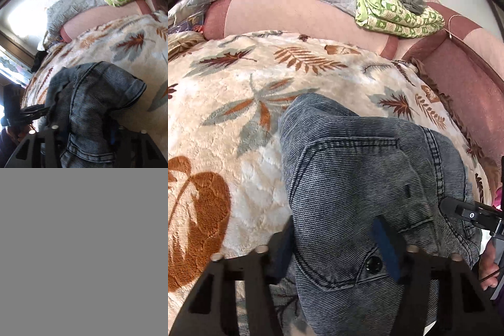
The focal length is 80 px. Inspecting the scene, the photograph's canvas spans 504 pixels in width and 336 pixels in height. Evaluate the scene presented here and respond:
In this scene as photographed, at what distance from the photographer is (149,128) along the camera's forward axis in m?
0.069

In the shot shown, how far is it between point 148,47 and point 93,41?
0.238 m

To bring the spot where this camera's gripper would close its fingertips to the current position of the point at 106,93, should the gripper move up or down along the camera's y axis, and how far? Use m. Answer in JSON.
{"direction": "up", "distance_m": 0.036}

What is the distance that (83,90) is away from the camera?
95mm

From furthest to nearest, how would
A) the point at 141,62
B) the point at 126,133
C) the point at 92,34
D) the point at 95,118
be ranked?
the point at 92,34, the point at 141,62, the point at 95,118, the point at 126,133

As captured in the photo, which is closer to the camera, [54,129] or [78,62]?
[54,129]

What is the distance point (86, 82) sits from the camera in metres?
0.098

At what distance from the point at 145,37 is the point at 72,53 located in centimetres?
33.7

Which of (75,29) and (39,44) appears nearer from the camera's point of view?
(75,29)

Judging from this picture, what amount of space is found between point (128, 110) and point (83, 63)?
0.205m

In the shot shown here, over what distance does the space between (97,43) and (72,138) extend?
1.005ft

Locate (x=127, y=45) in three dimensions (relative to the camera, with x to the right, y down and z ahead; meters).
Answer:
(0.119, -0.111, 0.180)

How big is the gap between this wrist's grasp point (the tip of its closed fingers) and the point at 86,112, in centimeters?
4.5

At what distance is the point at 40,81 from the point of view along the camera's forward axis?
1.548 feet

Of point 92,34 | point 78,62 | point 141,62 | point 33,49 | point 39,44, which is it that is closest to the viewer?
point 141,62

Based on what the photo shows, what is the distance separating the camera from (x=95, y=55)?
0.806ft

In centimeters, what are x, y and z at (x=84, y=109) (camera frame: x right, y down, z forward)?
(0.0, 2.8, 8.6)

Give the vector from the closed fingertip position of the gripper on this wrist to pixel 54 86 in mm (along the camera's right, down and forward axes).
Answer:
(-81, -43, 65)

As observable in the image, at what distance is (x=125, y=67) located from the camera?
153mm

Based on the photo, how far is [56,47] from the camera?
2.150 feet

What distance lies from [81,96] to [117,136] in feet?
0.202

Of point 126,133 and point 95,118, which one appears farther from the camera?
point 95,118

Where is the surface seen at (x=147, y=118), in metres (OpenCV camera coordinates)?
(0.091, 0.047, 0.079)

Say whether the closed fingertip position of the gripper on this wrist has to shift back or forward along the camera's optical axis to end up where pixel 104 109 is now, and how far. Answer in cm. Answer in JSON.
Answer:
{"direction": "back", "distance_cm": 3.6}

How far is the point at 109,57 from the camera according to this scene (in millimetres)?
200

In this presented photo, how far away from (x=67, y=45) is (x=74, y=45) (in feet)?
0.581

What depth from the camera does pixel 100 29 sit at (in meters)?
0.362
